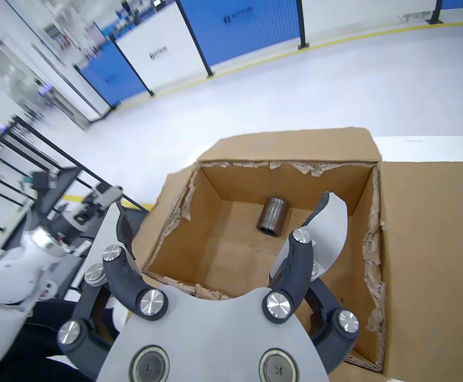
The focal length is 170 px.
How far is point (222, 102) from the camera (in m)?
2.21
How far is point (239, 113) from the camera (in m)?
1.91
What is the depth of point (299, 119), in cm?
148.5
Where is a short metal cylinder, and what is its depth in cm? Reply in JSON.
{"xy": [272, 214], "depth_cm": 35.9}
